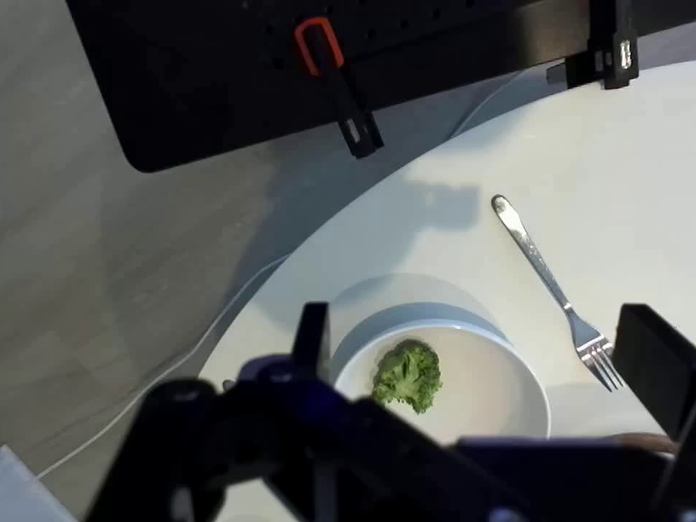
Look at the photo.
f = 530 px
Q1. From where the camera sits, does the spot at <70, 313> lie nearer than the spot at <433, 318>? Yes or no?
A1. no

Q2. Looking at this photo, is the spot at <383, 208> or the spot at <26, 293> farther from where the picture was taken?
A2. the spot at <26, 293>

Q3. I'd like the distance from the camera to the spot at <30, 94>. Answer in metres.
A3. approx. 1.23 metres

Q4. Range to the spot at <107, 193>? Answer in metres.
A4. approx. 1.26 metres

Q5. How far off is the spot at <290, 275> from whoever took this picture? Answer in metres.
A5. approx. 0.47 metres

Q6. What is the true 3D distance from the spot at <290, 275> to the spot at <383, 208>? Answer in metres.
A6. approx. 0.10 metres

